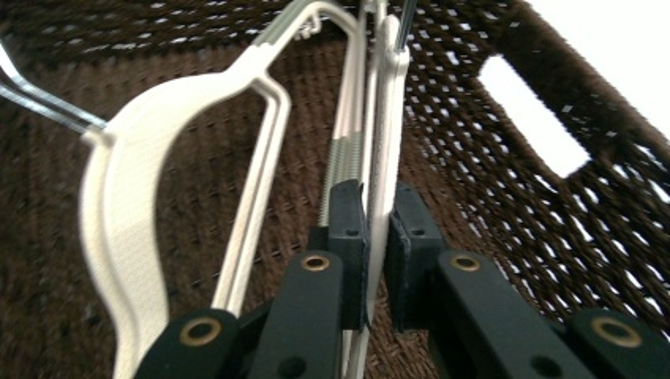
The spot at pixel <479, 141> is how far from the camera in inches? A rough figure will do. 9 in
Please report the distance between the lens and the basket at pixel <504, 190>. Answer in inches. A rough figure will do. 8 in
